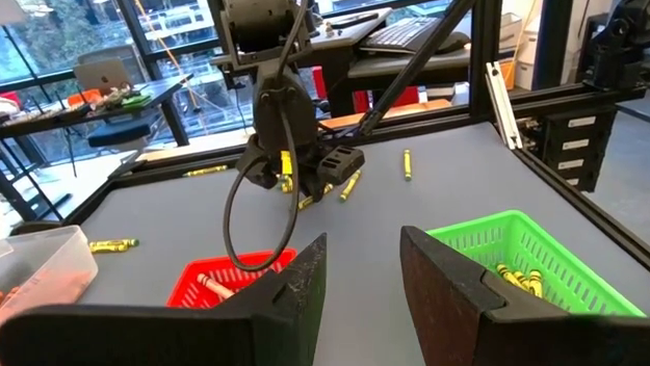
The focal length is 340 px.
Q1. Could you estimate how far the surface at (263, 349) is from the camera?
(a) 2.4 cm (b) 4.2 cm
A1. (b)

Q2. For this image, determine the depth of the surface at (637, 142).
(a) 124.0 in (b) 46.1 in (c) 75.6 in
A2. (c)

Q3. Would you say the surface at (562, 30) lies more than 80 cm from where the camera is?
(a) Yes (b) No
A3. (a)

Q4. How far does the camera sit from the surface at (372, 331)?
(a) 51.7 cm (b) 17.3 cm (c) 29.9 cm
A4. (c)

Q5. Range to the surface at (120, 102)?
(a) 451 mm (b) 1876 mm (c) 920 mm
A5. (b)

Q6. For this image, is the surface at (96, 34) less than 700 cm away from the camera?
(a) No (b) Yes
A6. (b)

